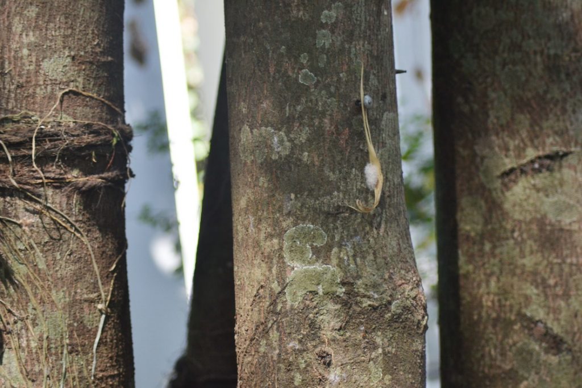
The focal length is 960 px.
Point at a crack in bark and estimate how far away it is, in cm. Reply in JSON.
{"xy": [532, 167], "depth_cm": 87.2}
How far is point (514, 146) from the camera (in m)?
0.880
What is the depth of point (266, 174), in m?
0.660
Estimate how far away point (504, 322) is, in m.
0.881
